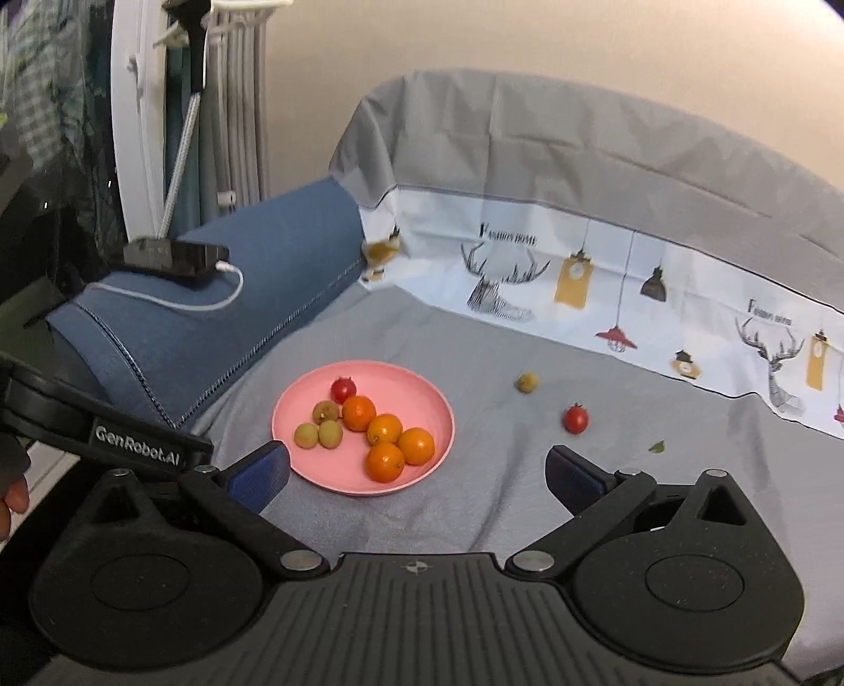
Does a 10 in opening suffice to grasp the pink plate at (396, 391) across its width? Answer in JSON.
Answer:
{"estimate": true}
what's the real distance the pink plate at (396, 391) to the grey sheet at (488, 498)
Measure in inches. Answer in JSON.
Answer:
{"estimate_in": 6.9}
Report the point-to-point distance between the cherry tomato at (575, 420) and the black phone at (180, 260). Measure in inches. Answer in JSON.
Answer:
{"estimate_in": 20.2}
